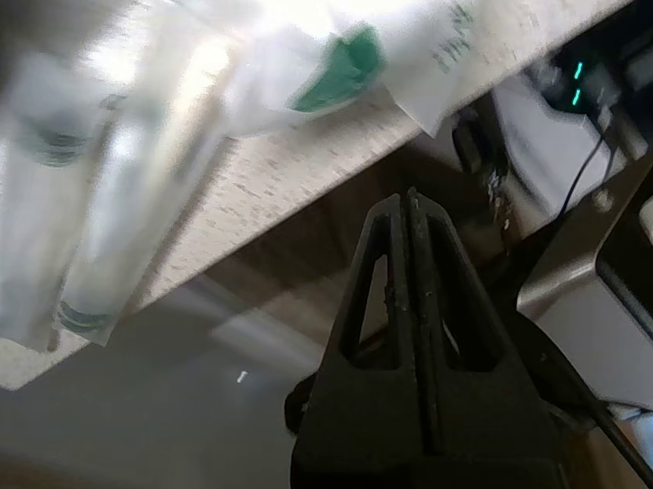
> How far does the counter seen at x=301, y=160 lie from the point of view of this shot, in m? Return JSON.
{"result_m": 0.221}
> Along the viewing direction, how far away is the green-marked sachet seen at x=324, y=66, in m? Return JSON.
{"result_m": 0.158}
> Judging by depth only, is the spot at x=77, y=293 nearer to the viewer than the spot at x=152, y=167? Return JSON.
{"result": false}
